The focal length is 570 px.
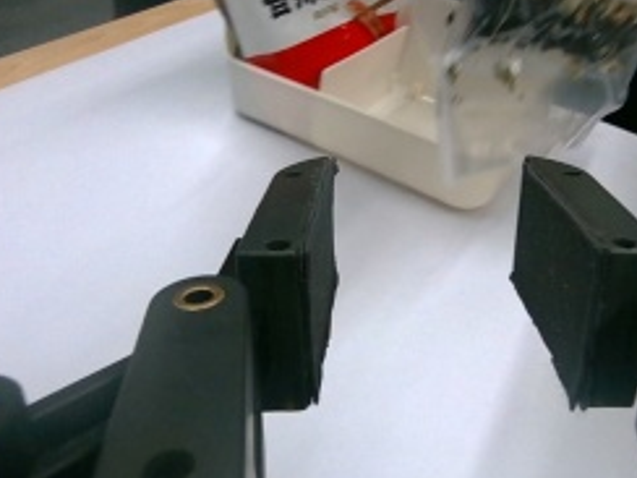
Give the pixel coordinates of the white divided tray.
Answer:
(392, 113)

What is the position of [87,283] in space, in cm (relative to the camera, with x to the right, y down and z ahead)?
(-11.8, 2.3, 31.2)

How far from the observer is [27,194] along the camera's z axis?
36.0 cm

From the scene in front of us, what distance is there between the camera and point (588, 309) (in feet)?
0.260

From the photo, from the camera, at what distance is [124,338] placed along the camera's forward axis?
0.945 feet

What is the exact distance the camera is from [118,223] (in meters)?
0.348

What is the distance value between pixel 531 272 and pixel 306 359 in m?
0.047

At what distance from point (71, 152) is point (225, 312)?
35.8 cm

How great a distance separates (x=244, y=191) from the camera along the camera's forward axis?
1.245 ft

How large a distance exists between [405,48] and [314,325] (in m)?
0.424

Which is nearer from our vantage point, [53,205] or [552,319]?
[552,319]

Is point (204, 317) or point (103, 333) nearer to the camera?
point (204, 317)

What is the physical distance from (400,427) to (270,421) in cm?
6.0

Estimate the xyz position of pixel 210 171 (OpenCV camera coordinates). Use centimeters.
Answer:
(-7.1, -4.6, 39.4)

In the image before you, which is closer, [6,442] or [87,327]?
[6,442]

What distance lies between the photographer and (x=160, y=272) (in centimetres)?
32.1

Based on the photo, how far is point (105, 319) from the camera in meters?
0.295

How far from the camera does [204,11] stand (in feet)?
2.080
